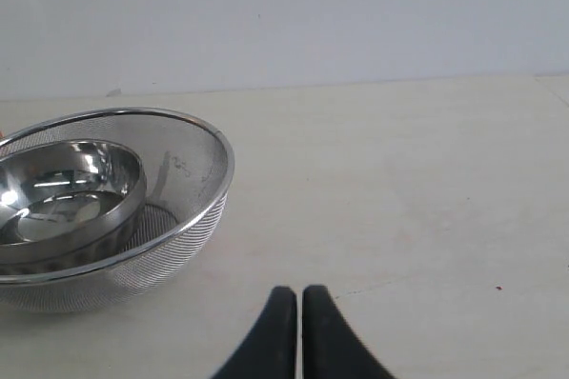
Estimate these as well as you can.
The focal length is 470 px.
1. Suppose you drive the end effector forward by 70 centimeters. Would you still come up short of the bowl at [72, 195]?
no
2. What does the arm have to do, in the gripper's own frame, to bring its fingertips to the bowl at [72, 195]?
19 centimeters left, then 7 centimeters down, then 27 centimeters forward
